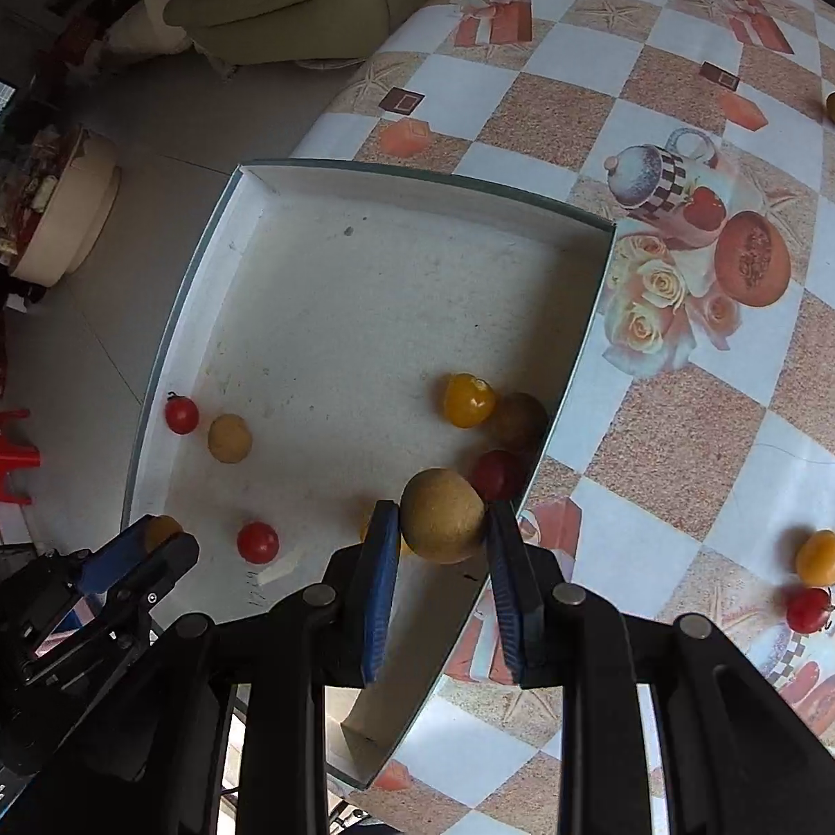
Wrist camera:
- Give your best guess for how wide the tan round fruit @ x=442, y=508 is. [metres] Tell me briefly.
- Around 0.022 metres, I'd say.
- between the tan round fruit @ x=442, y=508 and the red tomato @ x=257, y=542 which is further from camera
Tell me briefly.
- the red tomato
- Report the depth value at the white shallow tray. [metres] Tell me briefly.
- I'd say 0.210 metres.
